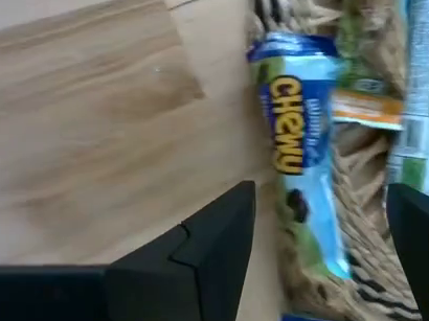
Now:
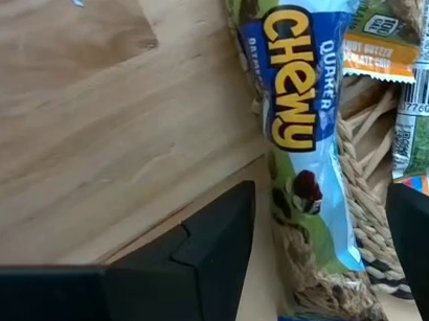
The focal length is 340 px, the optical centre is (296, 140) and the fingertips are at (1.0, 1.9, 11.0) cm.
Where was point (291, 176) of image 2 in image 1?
[285, 192]
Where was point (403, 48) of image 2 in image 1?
[388, 103]
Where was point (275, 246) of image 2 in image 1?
[277, 259]
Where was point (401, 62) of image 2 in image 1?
[387, 113]
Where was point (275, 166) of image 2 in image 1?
[277, 186]
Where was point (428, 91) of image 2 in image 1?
[413, 137]
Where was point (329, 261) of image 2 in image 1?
[315, 264]
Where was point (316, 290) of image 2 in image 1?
[303, 286]
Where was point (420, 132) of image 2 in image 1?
[407, 170]
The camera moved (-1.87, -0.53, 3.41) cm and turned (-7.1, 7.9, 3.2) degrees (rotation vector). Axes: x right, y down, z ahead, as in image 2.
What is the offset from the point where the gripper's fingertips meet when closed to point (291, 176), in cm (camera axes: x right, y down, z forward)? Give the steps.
Same point in image 1: (285, 192)
Lens distortion: small
With the camera's turn undone = (285, 192) rotated by (7.1, -7.9, -3.2) degrees = (240, 152)
Disparity in x = 240 − 291 = -51 px
Pixels from centre = 240 − 296 = -56 px
Depth = (focal length × move right − pixels from centre × move ahead) ÷ disparity = (340 × (-1.87) − (-56) × 3.41) ÷ (-51) = (-635.8 − (-190.96)) ÷ (-51) = -444.84 ÷ (-51) = 8.7 cm
Right of the camera = (x − centre x) × depth ÷ focal length = (291 − 296) × 8.7 ÷ 340 = -0.1 cm
Down from the camera = (y − centre y) × depth ÷ focal length = (176 − 140) × 8.7 ÷ 340 = 0.9 cm
From the fingertips = (right, down, depth) − fingertips = (-0.1, 0.9, 8.7) − (1.0, 1.9, 11.0) = (-1.1, -1.0, -2.3) cm
If I closed now, would that point be between the fingertips? maybe
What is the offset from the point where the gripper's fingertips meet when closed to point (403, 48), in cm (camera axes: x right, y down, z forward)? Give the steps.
Same point in image 1: (388, 103)
Lens distortion: small
With the camera's turn undone = (388, 103) rotated by (7.1, -7.9, -3.2) degrees = (337, 57)
Disparity in x = 337 − 403 = -66 px
Pixels from centre = 337 − 296 = 41 px
Depth = (focal length × move right − pixels from centre × move ahead) ÷ disparity = (340 × (-1.87) − 41 × 3.41) ÷ (-66) = (-635.8 − 139.81) ÷ (-66) = -775.61 ÷ (-66) = 11.8 cm
Right of the camera = (x − centre x) × depth ÷ focal length = (403 − 296) × 11.8 ÷ 340 = 3.7 cm
Down from the camera = (y − centre y) × depth ÷ focal length = (48 − 140) × 11.8 ÷ 340 = -3.2 cm
From the fingertips = (right, down, depth) − fingertips = (3.7, -3.2, 11.8) − (1.0, 1.9, 11.0) = (2.7, -5.1, 0.8) cm
If I closed now, would that point be between the fingertips? no
